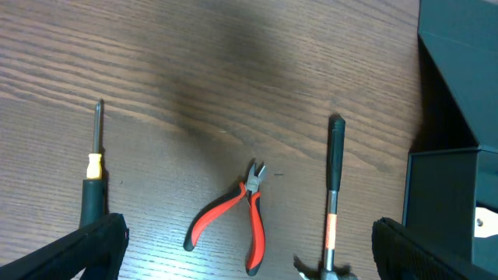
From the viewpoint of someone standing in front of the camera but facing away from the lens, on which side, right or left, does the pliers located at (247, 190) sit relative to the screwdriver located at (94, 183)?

right

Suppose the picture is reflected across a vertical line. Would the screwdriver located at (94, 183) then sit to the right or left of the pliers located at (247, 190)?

right

